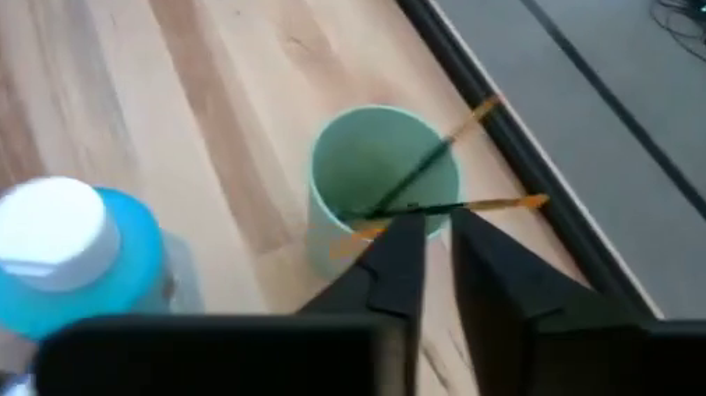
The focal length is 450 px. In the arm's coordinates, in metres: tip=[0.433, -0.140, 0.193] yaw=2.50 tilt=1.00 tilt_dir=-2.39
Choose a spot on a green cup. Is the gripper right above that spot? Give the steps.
Green cup: at (367, 173)
Where the gripper would land: (318, 368)
Gap right in the image ≈ 0.010 m
Gap up in the image ≈ 0.101 m
Image right, in the arm's axes = (cos(yaw), sin(yaw)) = (cos(2.50), sin(2.50)) = (-0.801, 0.598)
Image up, in the arm's axes = (-sin(yaw), cos(yaw)) = (-0.598, -0.801)
Move = gap right * image right + gap up * image up = 0.010 * (-0.801, 0.598) + 0.101 * (-0.598, -0.801) = (-0.068, -0.075) m
Goal = tip + move = (0.433, -0.140) + (-0.068, -0.075) = (0.365, -0.215) m
Distance to move = sqrt((-0.068)^2 + (-0.075)^2) = 0.101 m
Lined up (within 0.02 m)? 0.101 >= 0.02, so no
